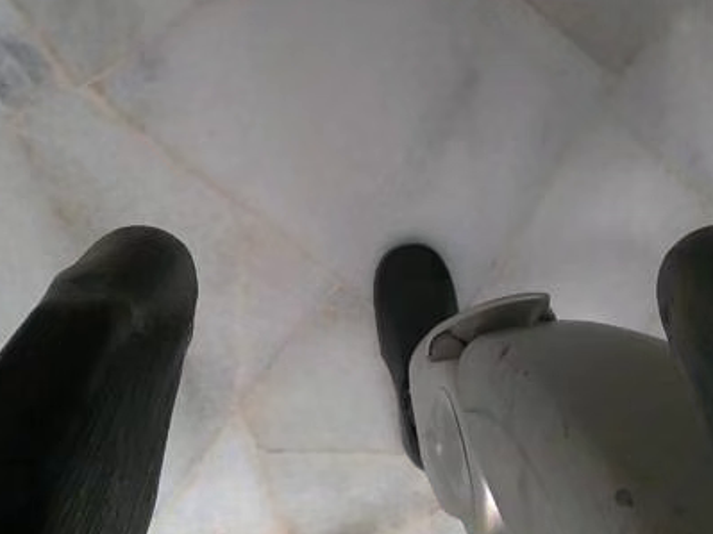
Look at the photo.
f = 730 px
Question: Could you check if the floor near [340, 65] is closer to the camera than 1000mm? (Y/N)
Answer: Y

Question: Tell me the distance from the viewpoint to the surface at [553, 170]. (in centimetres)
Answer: 59.7cm or so.

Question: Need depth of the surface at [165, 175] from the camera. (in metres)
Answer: Around 0.593m.

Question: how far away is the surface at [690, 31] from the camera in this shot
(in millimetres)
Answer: The camera is 588mm from the surface at [690, 31].

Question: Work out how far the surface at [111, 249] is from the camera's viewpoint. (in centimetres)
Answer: It's 9.2cm away.

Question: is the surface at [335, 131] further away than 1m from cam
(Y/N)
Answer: N

